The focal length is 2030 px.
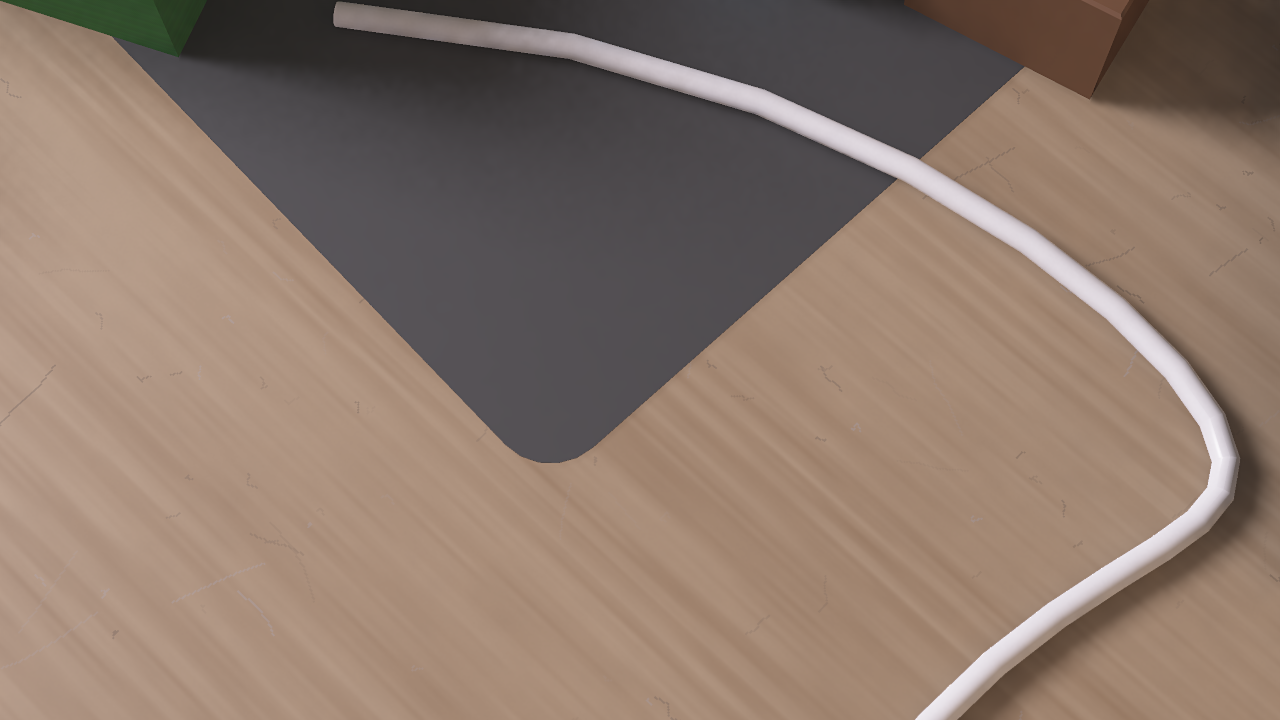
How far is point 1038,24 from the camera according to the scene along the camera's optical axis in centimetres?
45.3

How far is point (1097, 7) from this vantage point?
436 mm

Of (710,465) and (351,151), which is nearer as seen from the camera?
(710,465)

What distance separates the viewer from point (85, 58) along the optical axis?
1.561 ft

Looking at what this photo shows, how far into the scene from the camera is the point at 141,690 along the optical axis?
42.1 centimetres

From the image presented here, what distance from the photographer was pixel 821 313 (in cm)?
45.0

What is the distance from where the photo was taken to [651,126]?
1.533ft

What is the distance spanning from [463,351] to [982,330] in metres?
0.115

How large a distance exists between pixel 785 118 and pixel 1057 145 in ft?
0.206

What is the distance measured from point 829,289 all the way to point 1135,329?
67 millimetres

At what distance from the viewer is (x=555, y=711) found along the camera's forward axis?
41.9 cm

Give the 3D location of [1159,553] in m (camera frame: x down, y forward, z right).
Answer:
(0.040, 0.423, 0.108)

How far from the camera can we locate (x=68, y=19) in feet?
1.566

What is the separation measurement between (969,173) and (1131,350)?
0.055m

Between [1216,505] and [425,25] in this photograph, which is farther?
[425,25]

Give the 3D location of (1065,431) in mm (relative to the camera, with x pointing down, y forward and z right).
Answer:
(15, 439, 92)

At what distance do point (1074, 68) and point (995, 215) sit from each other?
4.0 cm

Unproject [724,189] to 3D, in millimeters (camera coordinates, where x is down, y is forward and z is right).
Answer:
(-39, 461, 19)

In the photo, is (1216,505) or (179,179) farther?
(179,179)

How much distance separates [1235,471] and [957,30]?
12.2cm

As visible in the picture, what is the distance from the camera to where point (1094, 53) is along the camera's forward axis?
451 mm
